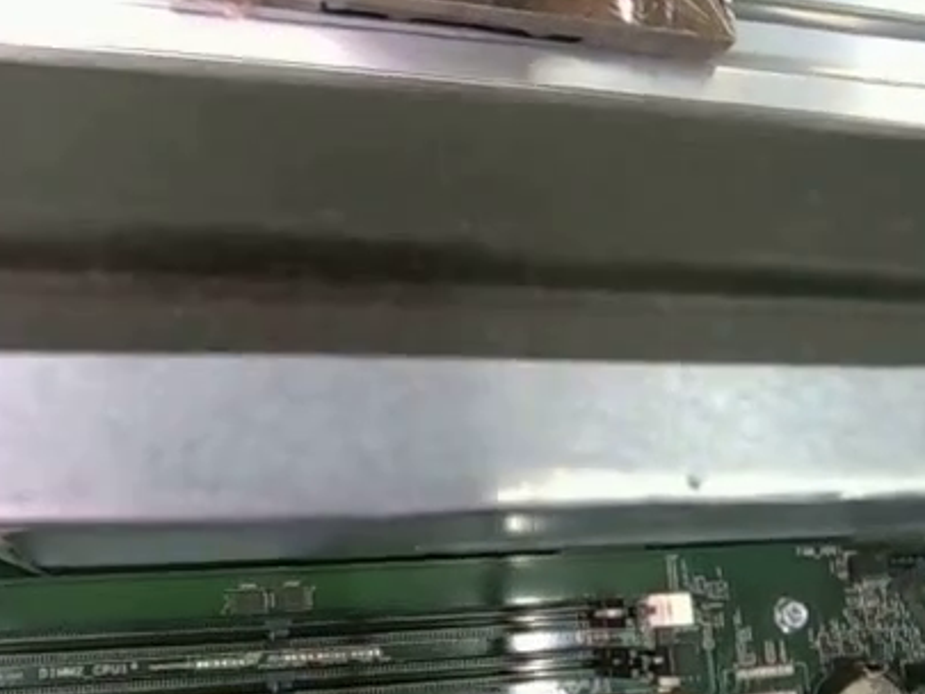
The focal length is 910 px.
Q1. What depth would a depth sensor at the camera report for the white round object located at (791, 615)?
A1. Roughly 8.2 in

